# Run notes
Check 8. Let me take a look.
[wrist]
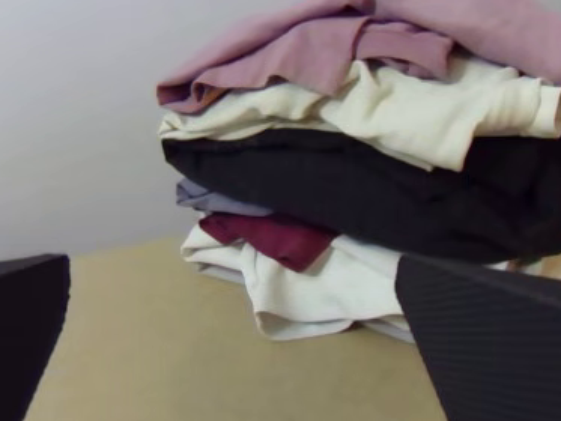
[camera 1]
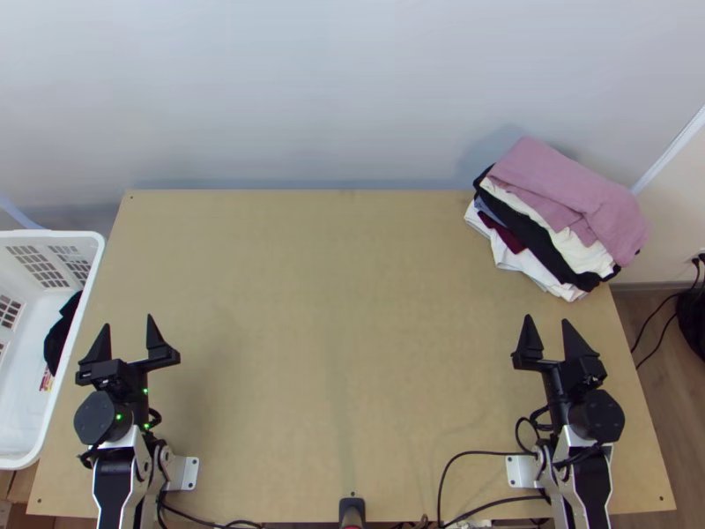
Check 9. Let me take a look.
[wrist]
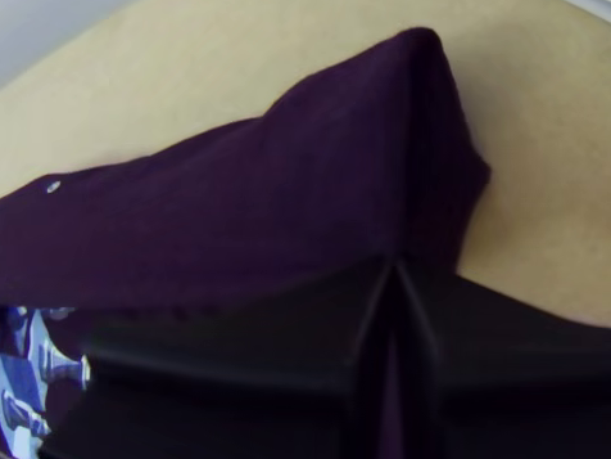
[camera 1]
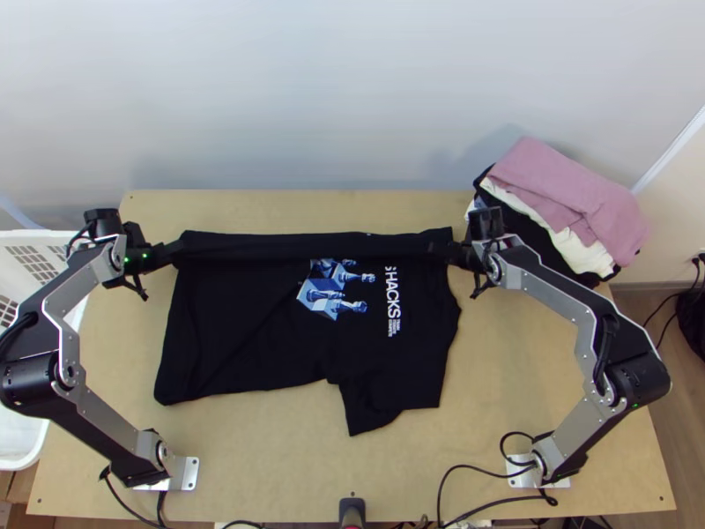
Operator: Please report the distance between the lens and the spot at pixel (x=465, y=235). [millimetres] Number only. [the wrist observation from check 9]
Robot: 151
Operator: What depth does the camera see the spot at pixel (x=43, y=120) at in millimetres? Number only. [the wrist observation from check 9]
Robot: 322
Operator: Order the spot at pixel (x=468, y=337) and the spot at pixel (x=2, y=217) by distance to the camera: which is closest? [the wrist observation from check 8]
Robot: spot at pixel (x=468, y=337)
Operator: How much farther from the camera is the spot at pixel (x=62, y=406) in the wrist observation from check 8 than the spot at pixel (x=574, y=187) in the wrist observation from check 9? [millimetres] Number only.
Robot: 177
